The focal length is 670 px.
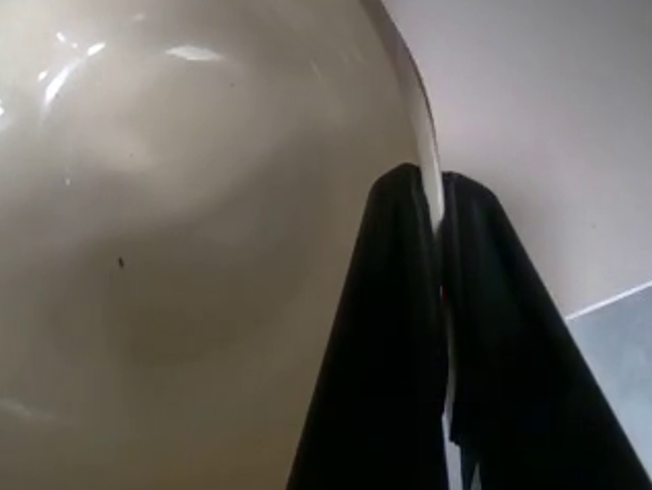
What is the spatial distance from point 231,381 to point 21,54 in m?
0.098

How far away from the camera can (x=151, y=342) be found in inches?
7.25

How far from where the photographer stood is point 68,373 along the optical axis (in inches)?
7.00

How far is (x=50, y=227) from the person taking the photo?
18.4cm

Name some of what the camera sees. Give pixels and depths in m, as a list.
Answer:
- bowl [79,254]: 0.185 m

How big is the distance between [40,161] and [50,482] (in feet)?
0.264

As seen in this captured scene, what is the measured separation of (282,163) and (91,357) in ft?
0.231

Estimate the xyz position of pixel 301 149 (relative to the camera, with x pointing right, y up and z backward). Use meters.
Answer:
(-0.006, 0.025, -0.172)

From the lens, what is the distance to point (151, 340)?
0.604ft

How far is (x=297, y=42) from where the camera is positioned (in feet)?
0.524

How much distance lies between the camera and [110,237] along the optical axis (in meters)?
0.186

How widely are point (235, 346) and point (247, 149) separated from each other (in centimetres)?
5.2

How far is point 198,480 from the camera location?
0.160 m

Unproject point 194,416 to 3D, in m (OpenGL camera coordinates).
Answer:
(-0.032, -0.043, -0.174)

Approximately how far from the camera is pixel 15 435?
6.51 inches
